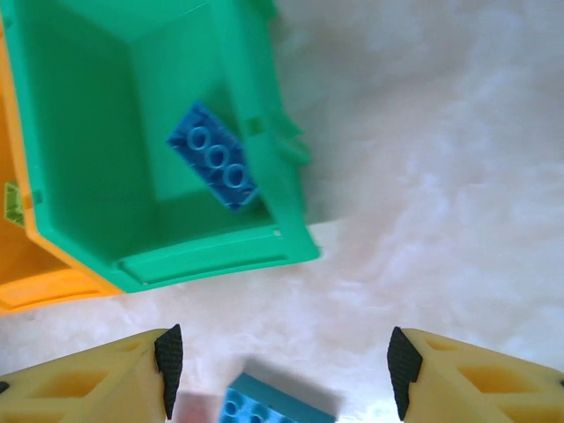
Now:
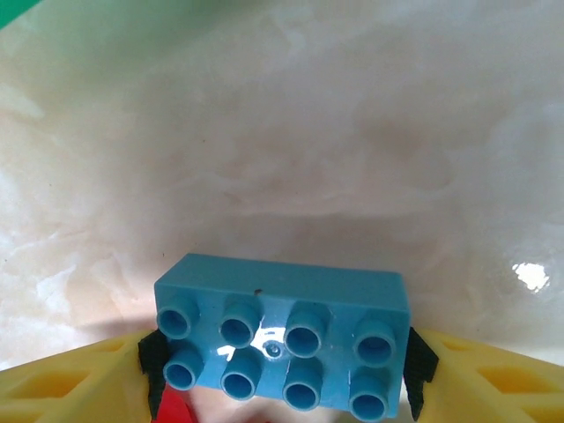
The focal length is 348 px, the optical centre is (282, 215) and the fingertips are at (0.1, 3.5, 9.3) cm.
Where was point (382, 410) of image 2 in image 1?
out of view
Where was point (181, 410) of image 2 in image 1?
out of view
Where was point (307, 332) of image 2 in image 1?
out of view
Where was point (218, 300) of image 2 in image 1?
[251, 404]
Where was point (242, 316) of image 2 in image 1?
[260, 416]
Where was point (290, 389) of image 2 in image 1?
out of view
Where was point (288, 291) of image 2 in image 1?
[282, 411]
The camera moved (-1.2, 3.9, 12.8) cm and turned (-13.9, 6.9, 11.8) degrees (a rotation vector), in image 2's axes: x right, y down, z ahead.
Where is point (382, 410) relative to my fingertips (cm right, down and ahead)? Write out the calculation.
Same point in image 1: out of view, so can't triangulate
Depth ~ 8.2 cm
Right of the camera = (x - centre x) * depth / focal length = (382 - 282) * 8.2 / 348 = 2.4 cm
Down from the camera = (y - centre y) * depth / focal length = (410 - 215) * 8.2 / 348 = 4.6 cm
From the fingertips = (right, down, depth) - fingertips = (2.4, 4.6, 8.2) - (0.1, 3.5, 9.3) = (2.3, 1.1, -1.1) cm
Between the fingers? maybe
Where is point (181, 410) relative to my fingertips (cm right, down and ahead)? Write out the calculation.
Same point in image 1: out of view, so can't triangulate
Depth ~ 11.7 cm
Right of the camera = (x - centre x) * depth / focal length = (181 - 282) * 11.7 / 348 = -3.4 cm
Down from the camera = (y - centre y) * depth / focal length = (410 - 215) * 11.7 / 348 = 6.6 cm
From the fingertips = (right, down, depth) - fingertips = (-3.4, 6.6, 11.7) - (0.1, 3.5, 9.3) = (-3.5, 3.1, 2.4) cm
Between the fingers? no
